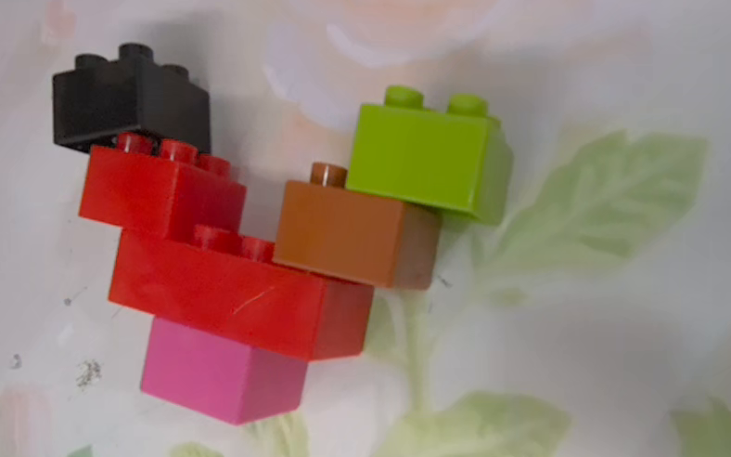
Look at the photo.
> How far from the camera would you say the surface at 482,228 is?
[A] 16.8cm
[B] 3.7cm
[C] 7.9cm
A
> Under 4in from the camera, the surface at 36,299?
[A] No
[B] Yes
A
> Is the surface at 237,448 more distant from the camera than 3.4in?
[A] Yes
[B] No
A
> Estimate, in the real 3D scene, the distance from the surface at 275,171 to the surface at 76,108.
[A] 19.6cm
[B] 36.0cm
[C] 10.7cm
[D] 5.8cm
D
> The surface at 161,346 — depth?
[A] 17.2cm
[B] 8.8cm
A
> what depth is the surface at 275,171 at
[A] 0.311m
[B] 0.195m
B
